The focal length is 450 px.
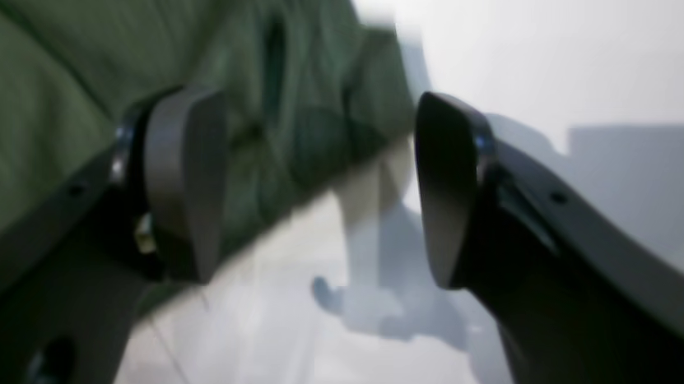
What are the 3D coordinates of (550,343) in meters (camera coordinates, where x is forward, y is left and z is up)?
(0.073, -0.032, -0.023)

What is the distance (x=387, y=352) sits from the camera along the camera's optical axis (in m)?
0.192

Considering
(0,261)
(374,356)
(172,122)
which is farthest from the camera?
(374,356)

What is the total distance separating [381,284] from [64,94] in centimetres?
17.0

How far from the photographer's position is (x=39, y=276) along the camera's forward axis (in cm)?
6.1

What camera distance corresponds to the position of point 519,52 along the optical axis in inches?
6.01

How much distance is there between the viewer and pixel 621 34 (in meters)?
0.144

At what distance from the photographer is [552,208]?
0.074m

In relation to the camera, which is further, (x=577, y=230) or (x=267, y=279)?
(x=267, y=279)

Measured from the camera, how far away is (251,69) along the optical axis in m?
0.176

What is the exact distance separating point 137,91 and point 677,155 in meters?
0.205

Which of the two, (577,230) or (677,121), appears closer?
(577,230)

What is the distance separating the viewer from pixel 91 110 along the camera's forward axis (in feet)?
0.662

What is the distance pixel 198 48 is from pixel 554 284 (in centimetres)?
16.0

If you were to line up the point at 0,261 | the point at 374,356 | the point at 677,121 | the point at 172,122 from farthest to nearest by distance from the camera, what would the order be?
the point at 374,356 → the point at 677,121 → the point at 172,122 → the point at 0,261

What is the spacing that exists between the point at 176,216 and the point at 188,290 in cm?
14.3

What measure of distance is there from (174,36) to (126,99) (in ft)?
0.125

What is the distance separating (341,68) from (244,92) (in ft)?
0.137

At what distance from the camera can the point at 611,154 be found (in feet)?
0.503

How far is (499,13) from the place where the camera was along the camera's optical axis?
15.1cm

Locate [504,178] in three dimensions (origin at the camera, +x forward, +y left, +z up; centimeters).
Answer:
(8.2, -2.9, 0.3)

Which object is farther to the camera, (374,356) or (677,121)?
(374,356)

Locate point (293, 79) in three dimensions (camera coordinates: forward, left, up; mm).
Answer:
(172, 19, 44)
